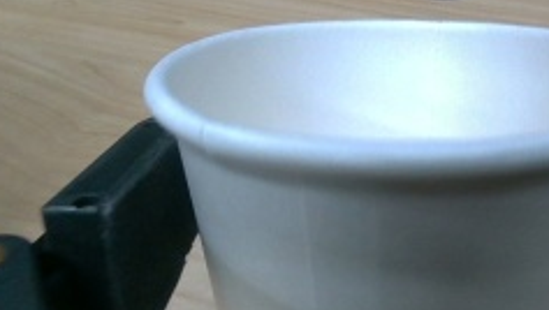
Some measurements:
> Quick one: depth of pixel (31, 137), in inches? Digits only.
10.0
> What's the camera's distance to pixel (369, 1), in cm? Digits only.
31.9
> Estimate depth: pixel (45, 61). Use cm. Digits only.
30.9
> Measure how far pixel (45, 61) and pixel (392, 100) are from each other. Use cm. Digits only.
25.7
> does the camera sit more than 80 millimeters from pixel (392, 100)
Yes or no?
yes
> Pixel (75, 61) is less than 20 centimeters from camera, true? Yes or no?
no
